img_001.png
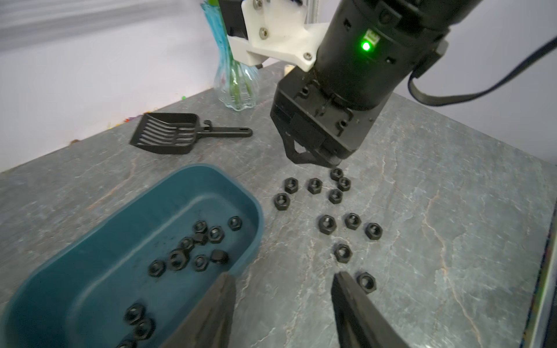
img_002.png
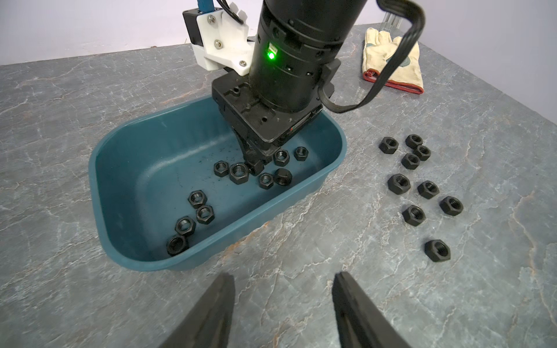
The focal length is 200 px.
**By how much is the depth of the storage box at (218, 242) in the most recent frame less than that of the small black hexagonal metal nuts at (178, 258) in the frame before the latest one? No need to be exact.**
10 centimetres

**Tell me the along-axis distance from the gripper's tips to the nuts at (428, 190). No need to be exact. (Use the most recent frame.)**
16 centimetres

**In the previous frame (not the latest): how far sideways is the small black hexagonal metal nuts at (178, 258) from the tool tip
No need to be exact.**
14 centimetres to the left

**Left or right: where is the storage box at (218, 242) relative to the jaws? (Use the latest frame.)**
left

